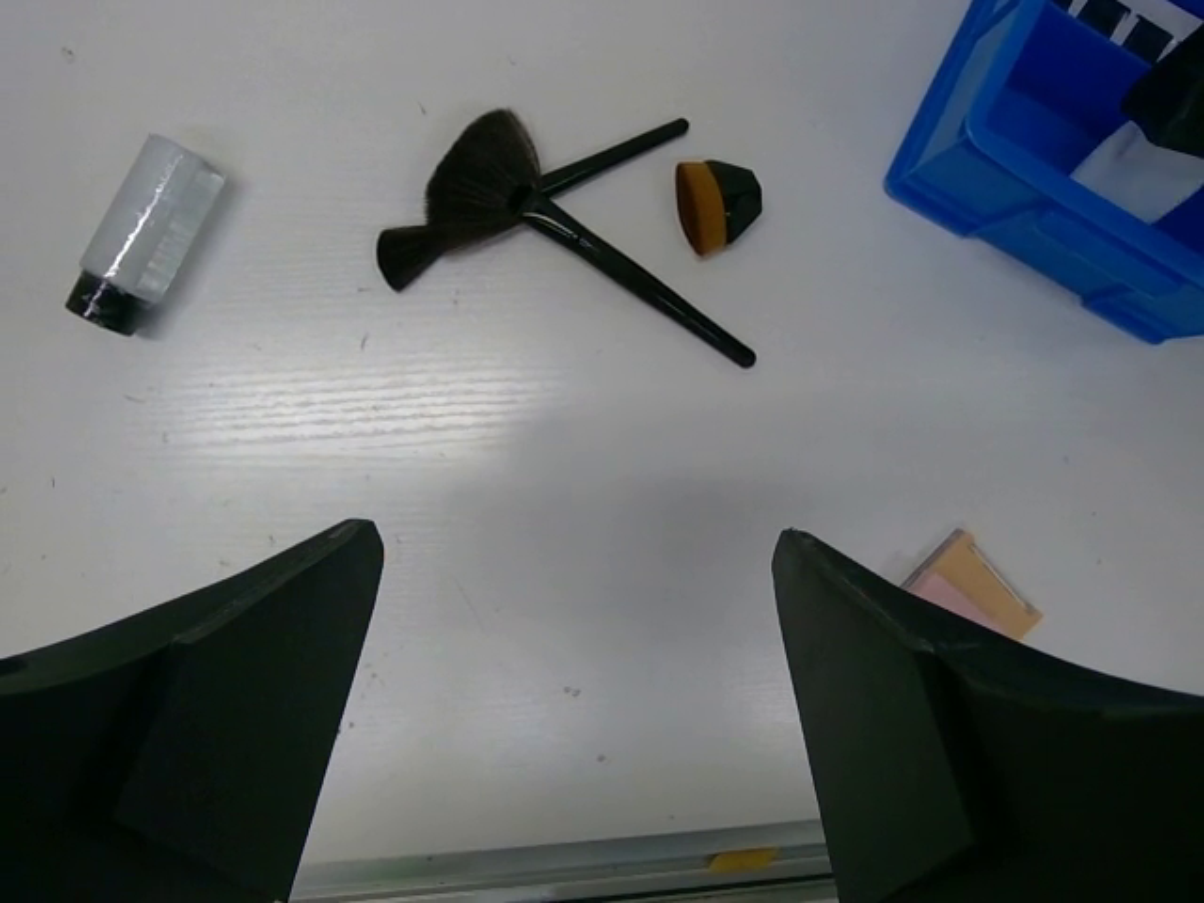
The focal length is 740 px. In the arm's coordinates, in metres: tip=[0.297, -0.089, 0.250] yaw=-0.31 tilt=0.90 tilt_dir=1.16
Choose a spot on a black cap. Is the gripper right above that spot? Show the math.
Black cap: pixel (95, 300)
Going straight down, the gripper lands at: (534, 494)
Offset right in the image ≈ -0.199 m
Offset up in the image ≈ 0.088 m
Image right, in the arm's axes = (cos(yaw), sin(yaw)) = (cos(-0.31), sin(-0.31)) = (0.952, -0.305)
Image up, in the arm's axes = (-sin(yaw), cos(yaw)) = (0.305, 0.952)
Move = offset right × image right + offset up × image up = -0.199 × (0.952, -0.305) + 0.088 × (0.305, 0.952) = (-0.163, 0.144) m
Target = tip + move = (0.297, -0.089) + (-0.163, 0.144) = (0.134, 0.055) m
Length of the move = √((-0.163)² + 0.144²) = 0.217 m
Lined up (within 0.02 m)? 0.217 ≥ 0.02, so no
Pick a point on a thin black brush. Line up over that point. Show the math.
Thin black brush: pixel (407, 249)
Going straight down, the gripper lands at: (534, 494)
Offset right in the image ≈ -0.064 m
Offset up in the image ≈ 0.121 m
Image right, in the arm's axes = (cos(yaw), sin(yaw)) = (cos(-0.31), sin(-0.31)) = (0.952, -0.305)
Image up, in the arm's axes = (-sin(yaw), cos(yaw)) = (0.305, 0.952)
Move = offset right × image right + offset up × image up = -0.064 × (0.952, -0.305) + 0.121 × (0.305, 0.952) = (-0.024, 0.135) m
Target = tip + move = (0.297, -0.089) + (-0.024, 0.135) = (0.273, 0.046) m
Length of the move = √((-0.024)² + 0.135²) = 0.137 m
Lined up to begin with (within 0.02 m)? 0.137 ≥ 0.02, so no
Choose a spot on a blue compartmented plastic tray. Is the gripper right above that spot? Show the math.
Blue compartmented plastic tray: pixel (1029, 83)
Going straight down, the gripper lands at: (534, 494)
Offset right in the image ≈ 0.263 m
Offset up in the image ≈ 0.223 m
Image right, in the arm's axes = (cos(yaw), sin(yaw)) = (cos(-0.31), sin(-0.31)) = (0.952, -0.305)
Image up, in the arm's axes = (-sin(yaw), cos(yaw)) = (0.305, 0.952)
Move = offset right × image right + offset up × image up = 0.263 × (0.952, -0.305) + 0.223 × (0.305, 0.952) = (0.318, 0.132) m
Target = tip + move = (0.297, -0.089) + (0.318, 0.132) = (0.615, 0.043) m
Length of the move = √(0.318² + 0.132²) = 0.344 m
Lined up (within 0.02 m)? 0.344 ≥ 0.02, so no
